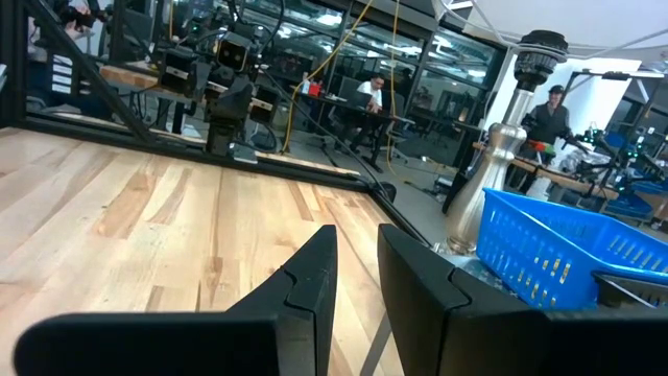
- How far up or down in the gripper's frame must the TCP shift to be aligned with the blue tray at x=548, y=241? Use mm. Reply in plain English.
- The gripper should go 55 mm down.
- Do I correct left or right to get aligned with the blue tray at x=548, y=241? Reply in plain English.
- Easy: right.
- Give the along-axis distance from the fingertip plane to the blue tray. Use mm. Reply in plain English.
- 97 mm from the fingertips.
